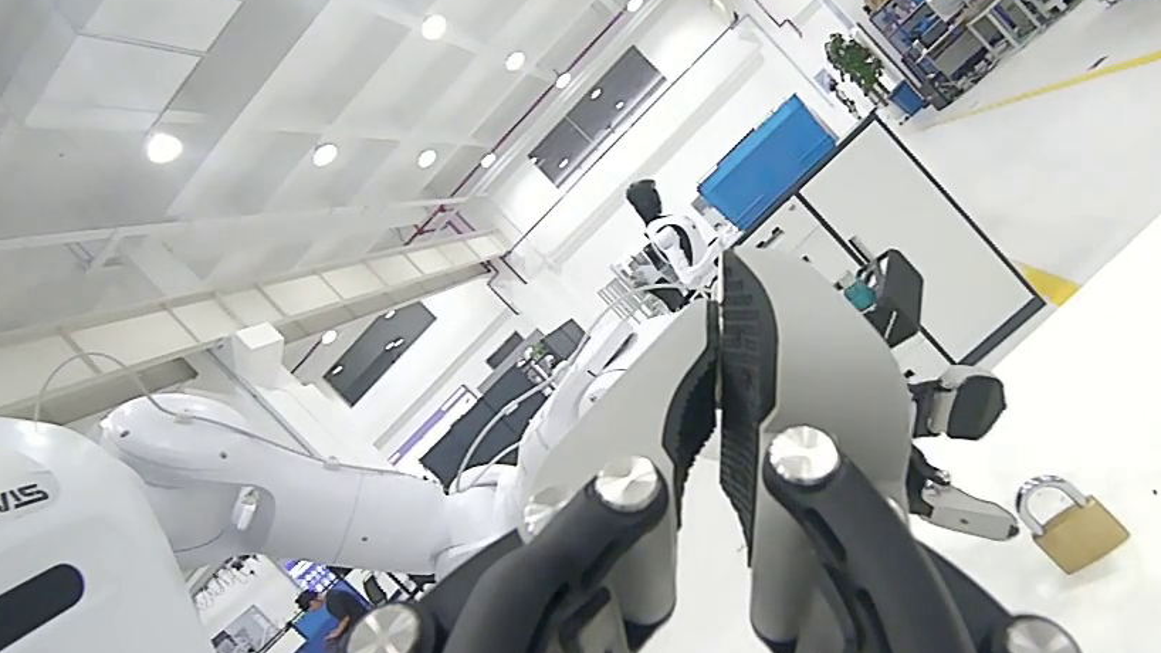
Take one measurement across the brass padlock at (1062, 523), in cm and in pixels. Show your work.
True size ≈ 4.2 cm
Opposite edges: (1039, 547), (1089, 497)
Size in pixels = √((1089 - 1039)² + (547 - 497)²) = 71 px
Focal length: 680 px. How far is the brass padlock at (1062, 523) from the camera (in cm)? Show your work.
Distance = focal length · true size / size in pixels = 680 · 4.2 / 71 = 40.2 cm
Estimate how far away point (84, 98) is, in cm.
312.7
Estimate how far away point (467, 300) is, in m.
5.829
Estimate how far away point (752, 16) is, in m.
5.811
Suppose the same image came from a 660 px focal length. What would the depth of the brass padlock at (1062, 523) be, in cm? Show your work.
Distance = focal length · true size / size in pixels = 660 · 4.2 / 71 = 39.0 cm
